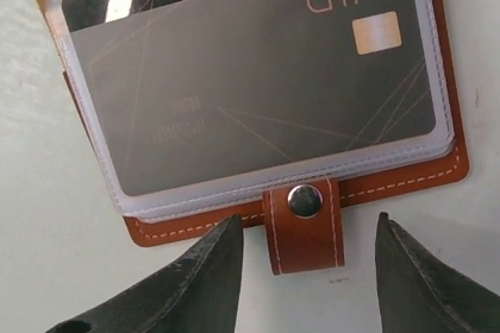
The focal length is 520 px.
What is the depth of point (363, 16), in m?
0.124
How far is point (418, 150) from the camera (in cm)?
13.4
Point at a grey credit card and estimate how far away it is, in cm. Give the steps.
Pixel: (250, 49)
Edges: (93, 101), (416, 20)
Size in pixels = sqrt((416 - 93)^2 + (101 - 20)^2) = 333 px
Physical size ≈ 8.4 cm
Distance from the camera = focal length * physical size / size in pixels = 520 * 8.4 / 333 = 13.1 cm
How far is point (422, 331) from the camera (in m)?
0.084
